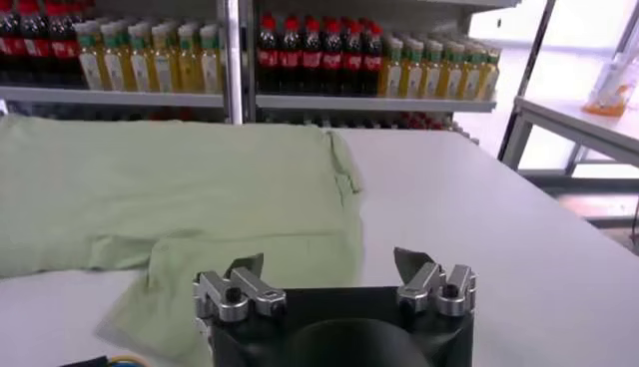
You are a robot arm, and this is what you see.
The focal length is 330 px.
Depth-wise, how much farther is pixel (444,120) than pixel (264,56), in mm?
360 mm
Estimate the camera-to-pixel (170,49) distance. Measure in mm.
1056 mm
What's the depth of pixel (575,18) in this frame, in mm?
1835 mm
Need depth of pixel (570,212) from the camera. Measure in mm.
415 mm
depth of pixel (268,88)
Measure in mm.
1139 mm
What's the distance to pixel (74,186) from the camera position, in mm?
395 mm
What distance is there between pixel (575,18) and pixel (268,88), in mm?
1866 mm
